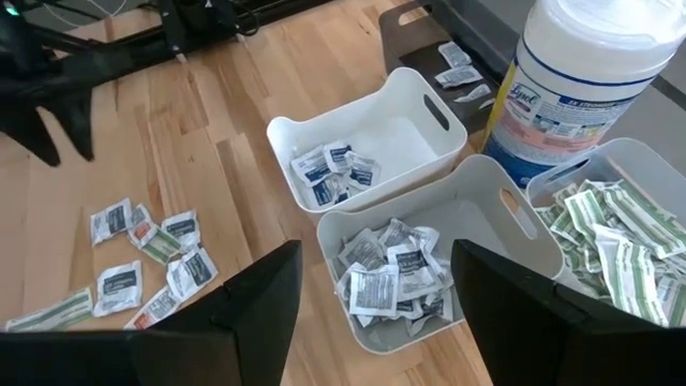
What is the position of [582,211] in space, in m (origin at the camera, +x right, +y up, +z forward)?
(0.238, -0.019, 0.350)

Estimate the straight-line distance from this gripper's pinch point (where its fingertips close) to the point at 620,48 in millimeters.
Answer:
247

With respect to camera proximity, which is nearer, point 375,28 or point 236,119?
point 236,119

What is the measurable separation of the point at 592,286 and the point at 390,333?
0.198m

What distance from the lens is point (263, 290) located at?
7.1 centimetres

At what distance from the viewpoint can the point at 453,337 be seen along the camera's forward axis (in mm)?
346

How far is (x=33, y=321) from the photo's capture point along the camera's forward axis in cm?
38.8

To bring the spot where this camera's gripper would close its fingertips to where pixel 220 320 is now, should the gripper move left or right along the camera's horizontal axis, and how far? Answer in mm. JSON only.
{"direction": "left", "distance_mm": 33}

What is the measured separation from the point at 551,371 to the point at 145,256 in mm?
455

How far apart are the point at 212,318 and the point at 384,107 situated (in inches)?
16.82

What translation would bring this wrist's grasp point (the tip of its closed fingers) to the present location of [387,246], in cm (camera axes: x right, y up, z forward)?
(3.1, -3.9, 26.6)

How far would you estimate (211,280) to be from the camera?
1.296 ft

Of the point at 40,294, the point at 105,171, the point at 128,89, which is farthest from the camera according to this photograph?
the point at 128,89

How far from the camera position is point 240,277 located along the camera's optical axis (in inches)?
3.08

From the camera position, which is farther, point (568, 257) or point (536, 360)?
point (568, 257)

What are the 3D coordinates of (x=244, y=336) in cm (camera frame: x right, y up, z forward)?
(-1.8, -2.5, 6.1)

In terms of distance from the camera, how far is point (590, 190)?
0.362 metres

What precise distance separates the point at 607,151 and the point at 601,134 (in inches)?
2.24

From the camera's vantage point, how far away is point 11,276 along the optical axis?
1.371 feet

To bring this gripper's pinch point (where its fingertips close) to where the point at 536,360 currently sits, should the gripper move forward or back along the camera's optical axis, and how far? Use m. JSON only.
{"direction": "back", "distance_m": 0.043}

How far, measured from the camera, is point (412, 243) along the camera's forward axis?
0.360 meters

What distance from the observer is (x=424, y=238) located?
370 millimetres

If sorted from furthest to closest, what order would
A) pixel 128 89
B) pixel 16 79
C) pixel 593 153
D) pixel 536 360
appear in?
pixel 128 89
pixel 593 153
pixel 16 79
pixel 536 360

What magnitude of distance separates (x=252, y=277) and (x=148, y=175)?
1.558ft

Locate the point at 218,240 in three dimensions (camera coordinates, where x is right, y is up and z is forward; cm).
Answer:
(-15.8, -5.8, 41.9)

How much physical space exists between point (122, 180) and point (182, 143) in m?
0.094

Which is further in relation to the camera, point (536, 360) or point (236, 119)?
point (236, 119)
